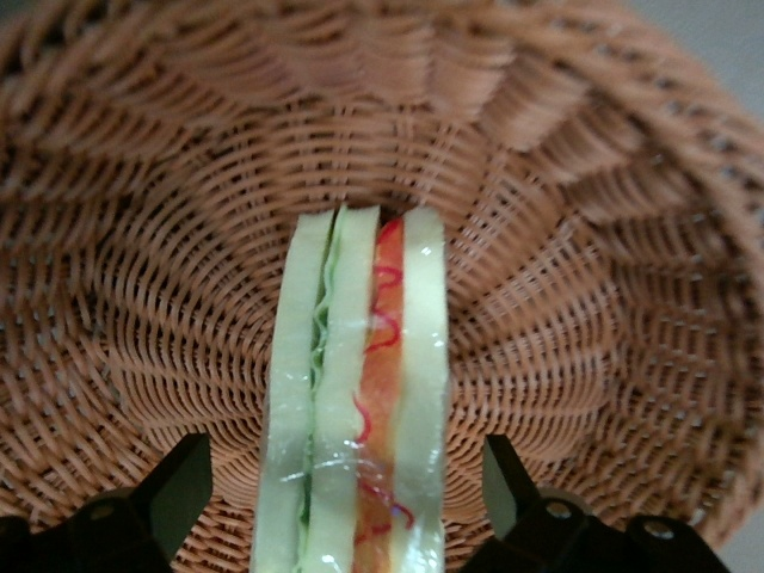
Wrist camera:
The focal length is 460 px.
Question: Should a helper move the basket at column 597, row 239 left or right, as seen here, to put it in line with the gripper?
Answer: left

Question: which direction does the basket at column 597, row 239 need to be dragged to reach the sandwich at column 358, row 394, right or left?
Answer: left

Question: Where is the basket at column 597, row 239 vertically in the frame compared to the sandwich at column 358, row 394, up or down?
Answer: up

